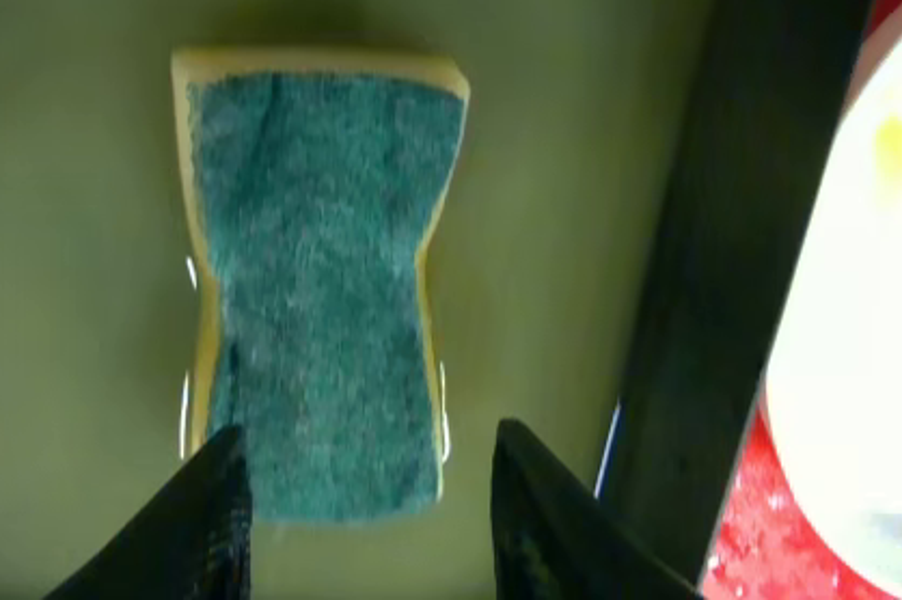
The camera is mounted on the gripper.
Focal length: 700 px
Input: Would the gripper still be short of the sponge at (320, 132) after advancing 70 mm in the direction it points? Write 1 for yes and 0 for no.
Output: 0
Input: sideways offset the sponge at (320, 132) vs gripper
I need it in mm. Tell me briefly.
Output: 9 mm to the left, roughly.
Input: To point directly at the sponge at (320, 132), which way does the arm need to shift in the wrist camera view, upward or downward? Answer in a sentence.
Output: Move the hand up.
